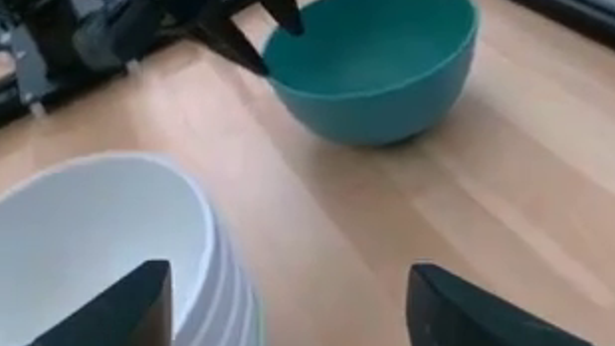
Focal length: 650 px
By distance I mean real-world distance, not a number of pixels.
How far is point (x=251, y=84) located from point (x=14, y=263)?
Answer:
around 31.8 centimeters
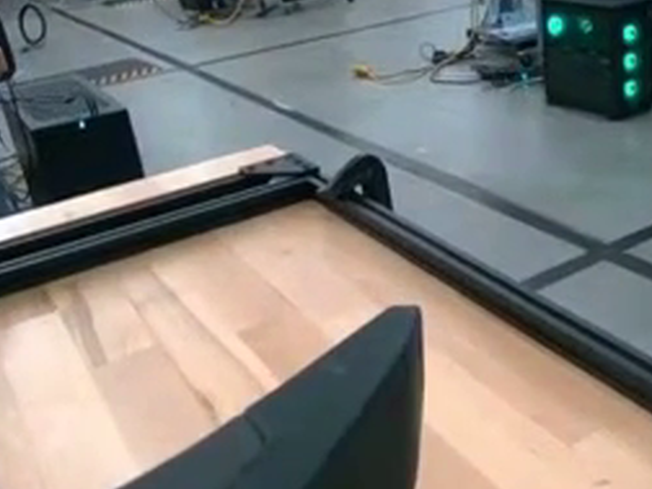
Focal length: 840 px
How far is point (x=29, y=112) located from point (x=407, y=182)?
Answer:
around 138.3 centimeters
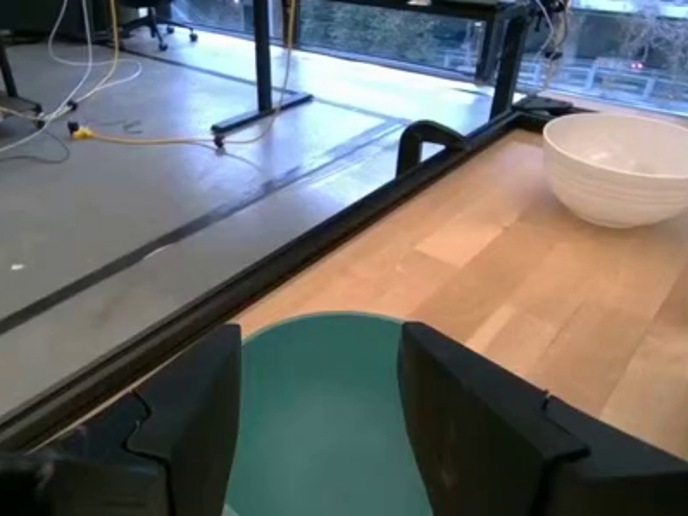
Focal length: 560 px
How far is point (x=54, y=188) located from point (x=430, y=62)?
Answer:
around 258.2 centimeters
